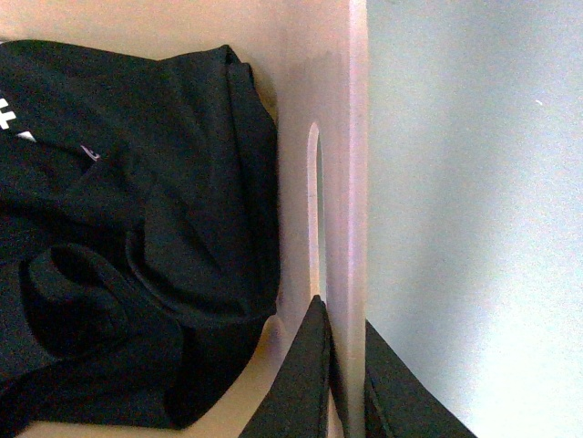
The z-distance from the camera to point (25, 408) is 21 cm.
Compared with point (114, 314), point (508, 366) is farther from the lens by 9 cm.
The actual distance between point (199, 349) and point (159, 99) is close to 16 cm.
In camera coordinates, point (562, 126) has a depth of 32 cm.
The camera is separated from point (199, 349) by 23 cm.
The Euclidean distance from point (114, 314) to point (25, 408) measures 7 cm.
Of point (159, 99) and point (480, 338), the one farther from the camera is point (480, 338).
